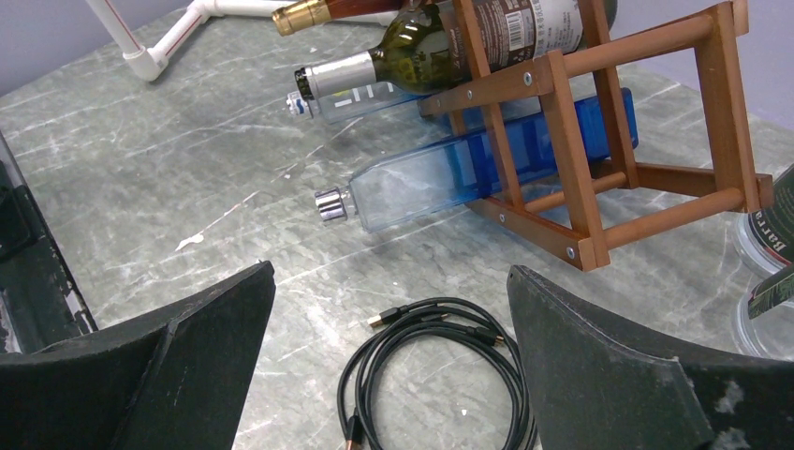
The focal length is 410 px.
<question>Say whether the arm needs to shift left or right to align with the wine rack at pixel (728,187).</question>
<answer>Right</answer>
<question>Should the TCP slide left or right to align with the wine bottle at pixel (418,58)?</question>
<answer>Right</answer>
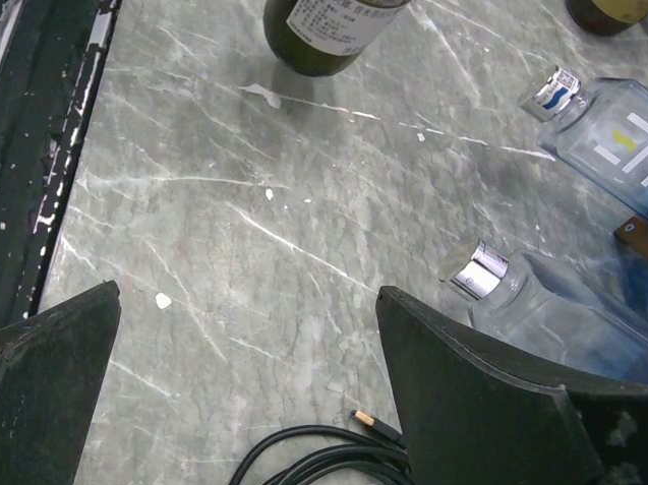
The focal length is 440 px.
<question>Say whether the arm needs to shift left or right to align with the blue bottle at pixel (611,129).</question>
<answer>Right</answer>
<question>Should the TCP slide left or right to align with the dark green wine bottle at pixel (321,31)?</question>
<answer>Right</answer>
